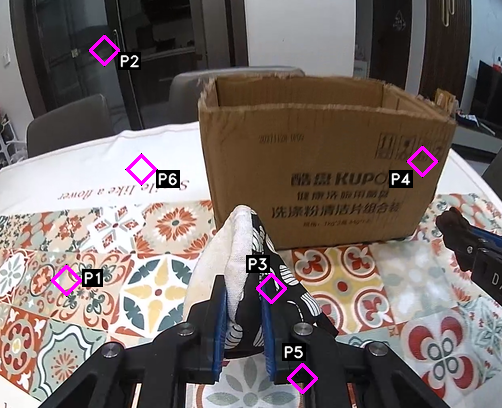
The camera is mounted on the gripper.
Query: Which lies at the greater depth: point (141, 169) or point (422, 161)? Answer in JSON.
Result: {"answer": "point (141, 169)"}
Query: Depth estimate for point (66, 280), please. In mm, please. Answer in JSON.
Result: {"answer_mm": 227}
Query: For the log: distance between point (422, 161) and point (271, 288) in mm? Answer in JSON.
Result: {"answer_mm": 188}
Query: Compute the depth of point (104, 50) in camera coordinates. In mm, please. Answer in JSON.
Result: {"answer_mm": 1119}
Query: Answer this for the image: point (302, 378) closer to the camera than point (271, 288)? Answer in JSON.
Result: {"answer": true}
